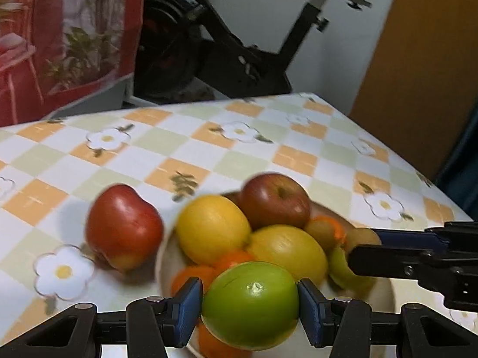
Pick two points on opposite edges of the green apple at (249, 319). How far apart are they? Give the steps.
Actual span ~ 4.1 cm
Endpoints: (247, 351), (253, 260)
Apparent span = sqrt((253 - 247)**2 + (351 - 260)**2) = 91 px
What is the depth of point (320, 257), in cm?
22.9
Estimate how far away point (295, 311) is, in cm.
13.3
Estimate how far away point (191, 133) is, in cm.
41.3
